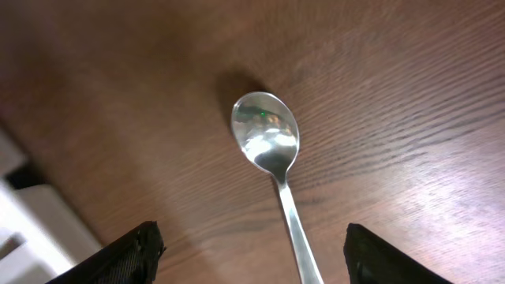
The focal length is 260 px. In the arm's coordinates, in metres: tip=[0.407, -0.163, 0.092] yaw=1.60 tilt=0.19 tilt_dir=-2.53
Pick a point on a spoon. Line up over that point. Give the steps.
Spoon: pixel (263, 122)
Where the gripper would land: (264, 157)
Offset right in the image ≈ 0.000 m
Offset up in the image ≈ 0.025 m
Image right, in the arm's axes = (cos(yaw), sin(yaw)) = (cos(1.60), sin(1.60)) = (-0.029, 1.000)
Image up, in the arm's axes = (-sin(yaw), cos(yaw)) = (-1.000, -0.029)
Move = offset right · image right + offset up · image up = 0.000 · (-0.029, 1.000) + 0.025 · (-1.000, -0.029) = (-0.025, -0.001) m
Goal = tip + move = (0.407, -0.163) + (-0.025, -0.001) = (0.382, -0.164) m
Distance to move = √((-0.025)² + (-0.001)²) = 0.025 m
Lined up before the move (within 0.02 m)? 0.025 ≥ 0.02, so no
